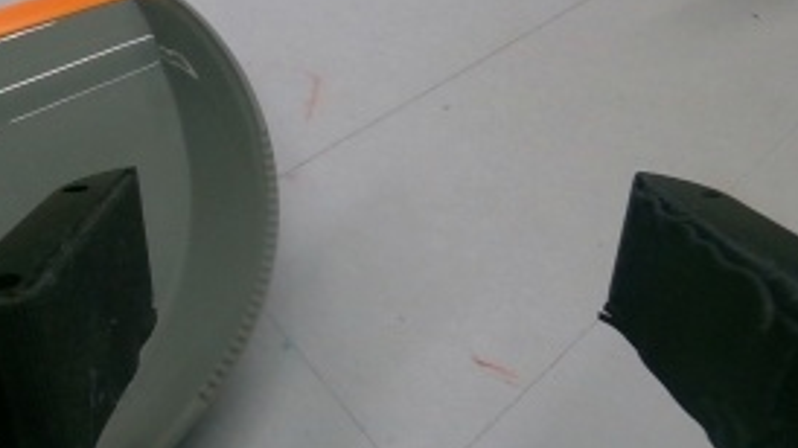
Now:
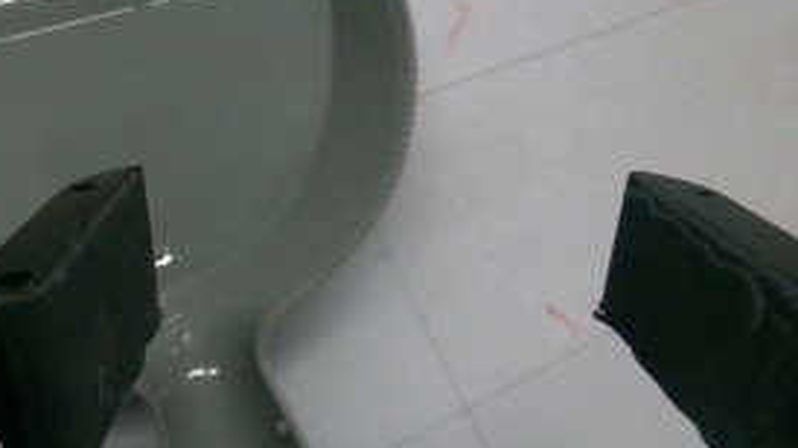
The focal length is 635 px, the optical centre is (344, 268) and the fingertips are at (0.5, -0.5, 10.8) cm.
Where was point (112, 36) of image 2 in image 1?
out of view
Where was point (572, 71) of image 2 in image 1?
[436, 117]
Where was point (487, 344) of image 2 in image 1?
[421, 416]
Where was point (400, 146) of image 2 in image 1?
[269, 226]
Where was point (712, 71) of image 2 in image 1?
[568, 91]
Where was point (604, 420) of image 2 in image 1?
out of view
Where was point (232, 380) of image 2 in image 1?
out of view
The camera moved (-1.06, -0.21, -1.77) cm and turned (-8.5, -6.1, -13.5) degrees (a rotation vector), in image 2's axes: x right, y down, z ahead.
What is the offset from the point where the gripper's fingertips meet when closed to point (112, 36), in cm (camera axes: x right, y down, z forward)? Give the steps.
In image 1: out of view, so can't triangulate
Estimated depth ≈ 18.7 cm
Right of the camera = (x - centre x) × depth / focal length = (112 - 344) × 18.7 / 635 = -6.8 cm
Down from the camera = (y - centre y) × depth / focal length = (36 - 268) × 18.7 / 635 = -6.8 cm
Offset = (right, down, depth) - fingertips = (-6.8, -6.8, 18.7) - (0.5, -0.5, 10.8) = (-7.3, -6.3, 7.9) cm
Is that point where the fingertips would close? no
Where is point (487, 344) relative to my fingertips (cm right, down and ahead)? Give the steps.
In image 1: (421, 416)
Lens distortion: small
Without the rotation = (421, 416) rotated by (8.5, 6.1, 13.5) degrees = (462, 343)
Parallax in x = 462 - 487 = -25 px
Pixels from centre = 462 - 344 = 118 px
Depth = (focal length × move right - pixels from centre × move ahead) / parallax = (635 × (-1.06) - 118 × (-1.77)) / (-25) = (-673.1 - (-208.86)) / (-25) = -464.24 / (-25) = 18.6 cm
Right of the camera = (x - centre x) × depth / focal length = (487 - 344) × 18.6 / 635 = 4.2 cm
Down from the camera = (y - centre y) × depth / focal length = (344 - 268) × 18.6 / 635 = 2.2 cm
Offset = (right, down, depth) - fingertips = (4.2, 2.2, 18.6) - (0.5, -0.5, 10.8) = (3.7, 2.7, 7.8) cm
Is that point where the fingertips would close? no
